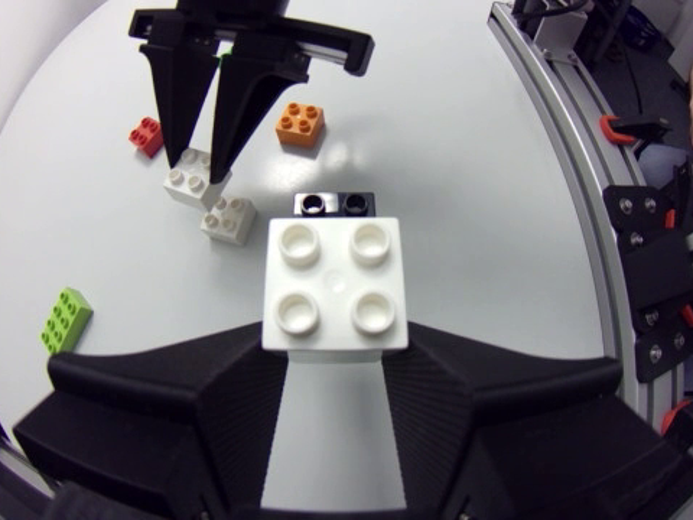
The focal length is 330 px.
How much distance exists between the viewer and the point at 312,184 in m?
0.252

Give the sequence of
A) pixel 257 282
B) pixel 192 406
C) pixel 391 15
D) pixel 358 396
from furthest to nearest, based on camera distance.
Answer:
pixel 391 15
pixel 257 282
pixel 358 396
pixel 192 406

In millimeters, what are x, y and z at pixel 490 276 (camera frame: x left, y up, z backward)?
(-106, -13, -226)

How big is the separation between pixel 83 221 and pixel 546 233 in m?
0.432

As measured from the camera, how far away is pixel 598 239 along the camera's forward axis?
0.702 ft

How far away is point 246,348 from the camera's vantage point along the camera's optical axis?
0.067 meters

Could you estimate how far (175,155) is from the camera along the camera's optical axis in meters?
0.175

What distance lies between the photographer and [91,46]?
360mm

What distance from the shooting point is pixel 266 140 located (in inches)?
10.50

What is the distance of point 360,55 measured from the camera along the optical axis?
13.0 centimetres

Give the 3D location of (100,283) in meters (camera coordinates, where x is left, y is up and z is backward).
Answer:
(0.219, -0.026, -0.233)

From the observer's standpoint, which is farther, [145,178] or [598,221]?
[145,178]

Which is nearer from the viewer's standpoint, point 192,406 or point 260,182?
point 192,406

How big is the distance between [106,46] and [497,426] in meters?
0.647

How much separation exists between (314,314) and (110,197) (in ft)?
1.003

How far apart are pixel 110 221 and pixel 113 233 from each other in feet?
0.047

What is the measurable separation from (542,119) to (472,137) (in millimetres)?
92

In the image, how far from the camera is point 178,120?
16.4 centimetres

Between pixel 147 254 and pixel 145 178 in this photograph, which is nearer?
pixel 147 254

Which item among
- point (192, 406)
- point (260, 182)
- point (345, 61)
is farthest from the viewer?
point (260, 182)

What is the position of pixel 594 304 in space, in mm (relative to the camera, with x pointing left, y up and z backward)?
(-207, -41, -215)

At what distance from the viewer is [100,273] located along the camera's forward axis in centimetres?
23.6

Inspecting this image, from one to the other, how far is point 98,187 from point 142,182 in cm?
6.3
